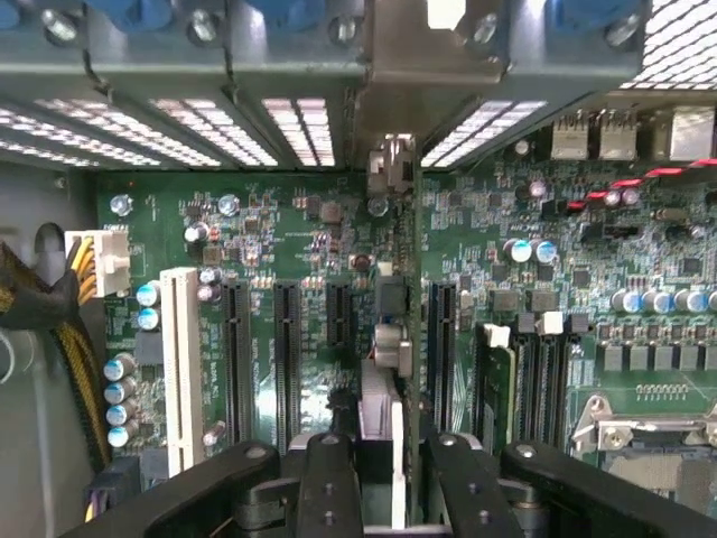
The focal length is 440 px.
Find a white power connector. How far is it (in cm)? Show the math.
Pixel: (110, 243)
Opposite edges: (97, 230), (97, 296)
Span in the image = 296 - 230 = 66 px
Actual span ≈ 2.3 cm
Depth = focal length × actual span / span in the image = 440 × 2.3 / 66 = 15.3 cm
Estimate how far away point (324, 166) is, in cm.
16.0
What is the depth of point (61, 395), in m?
0.161
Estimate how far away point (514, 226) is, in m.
0.176
